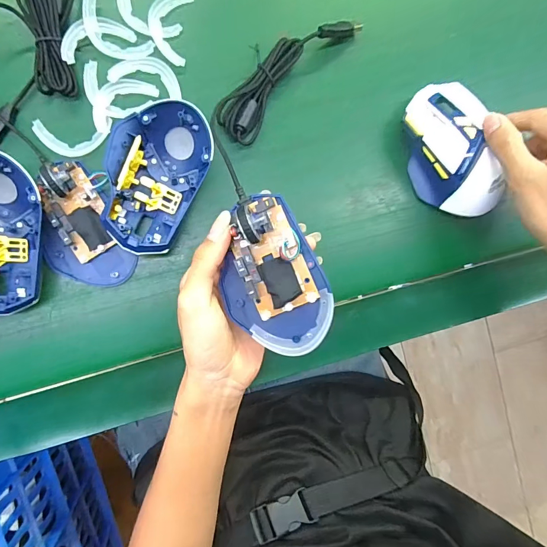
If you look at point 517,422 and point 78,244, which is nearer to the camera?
point 78,244

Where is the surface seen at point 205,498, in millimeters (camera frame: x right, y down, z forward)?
(-58, 191, 286)

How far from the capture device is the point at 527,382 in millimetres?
1187

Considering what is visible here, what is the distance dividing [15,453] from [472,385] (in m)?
1.315

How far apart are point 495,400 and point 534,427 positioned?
12.7 centimetres

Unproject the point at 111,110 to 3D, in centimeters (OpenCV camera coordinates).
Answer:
(-14.0, -13.8, 30.7)

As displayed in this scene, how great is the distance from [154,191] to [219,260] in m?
0.106

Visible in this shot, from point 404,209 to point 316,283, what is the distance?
0.158 m

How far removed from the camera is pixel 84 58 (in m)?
0.305

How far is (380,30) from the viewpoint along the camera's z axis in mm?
362

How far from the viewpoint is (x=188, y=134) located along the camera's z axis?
306 mm

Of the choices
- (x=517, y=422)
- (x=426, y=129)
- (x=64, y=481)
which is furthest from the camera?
(x=517, y=422)

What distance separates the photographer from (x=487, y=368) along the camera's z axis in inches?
48.24

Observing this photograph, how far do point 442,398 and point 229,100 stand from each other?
3.856ft

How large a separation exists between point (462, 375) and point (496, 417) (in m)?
0.176

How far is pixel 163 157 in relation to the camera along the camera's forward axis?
1.024 feet

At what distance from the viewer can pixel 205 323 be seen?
247 millimetres

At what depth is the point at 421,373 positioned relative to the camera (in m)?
1.183

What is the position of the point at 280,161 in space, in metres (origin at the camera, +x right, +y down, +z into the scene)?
(0.005, -0.102, 0.345)

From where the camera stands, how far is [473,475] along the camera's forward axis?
3.783ft

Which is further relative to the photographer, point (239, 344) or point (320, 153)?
point (320, 153)

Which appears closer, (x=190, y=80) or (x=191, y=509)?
(x=191, y=509)

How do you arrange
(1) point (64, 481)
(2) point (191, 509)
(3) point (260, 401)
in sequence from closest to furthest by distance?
1. (2) point (191, 509)
2. (3) point (260, 401)
3. (1) point (64, 481)
